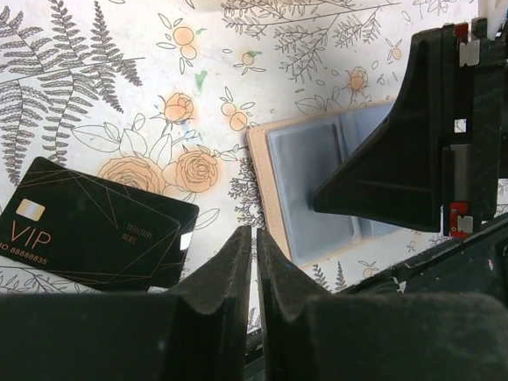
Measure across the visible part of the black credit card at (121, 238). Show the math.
True size ≈ 9.7 cm
Endpoints: (8, 204), (183, 258)
Size in pixels = √((183 − 8)² + (258 − 204)²) = 183 px
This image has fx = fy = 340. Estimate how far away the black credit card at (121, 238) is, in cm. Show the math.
Depth = focal length × true size / size in pixels = 340 × 9.7 / 183 = 18.0 cm
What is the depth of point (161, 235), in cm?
20.6
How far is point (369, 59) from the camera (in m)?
0.265
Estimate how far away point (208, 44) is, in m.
0.214
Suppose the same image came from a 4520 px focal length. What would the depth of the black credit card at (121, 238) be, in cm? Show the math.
Depth = focal length × true size / size in pixels = 4520 × 9.7 / 183 = 239.6 cm
